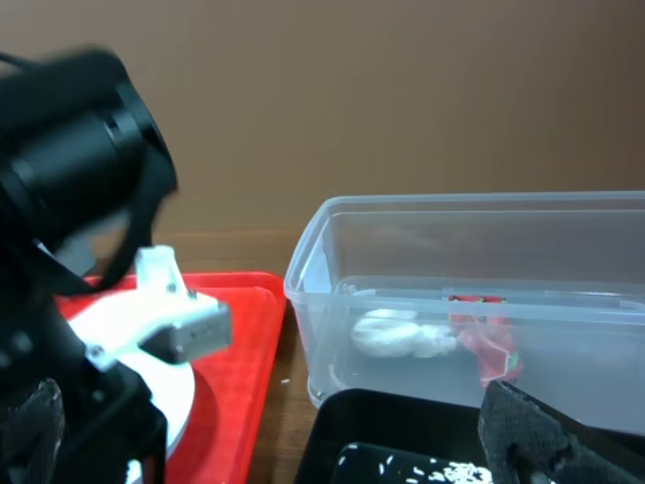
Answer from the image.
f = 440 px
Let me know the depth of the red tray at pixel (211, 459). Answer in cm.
~29.9 cm
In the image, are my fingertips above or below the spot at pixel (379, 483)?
above
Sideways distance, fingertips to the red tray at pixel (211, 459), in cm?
4.2 cm to the left
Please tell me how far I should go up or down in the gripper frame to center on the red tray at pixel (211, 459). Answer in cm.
19.0 cm down
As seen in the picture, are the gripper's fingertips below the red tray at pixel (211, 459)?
no
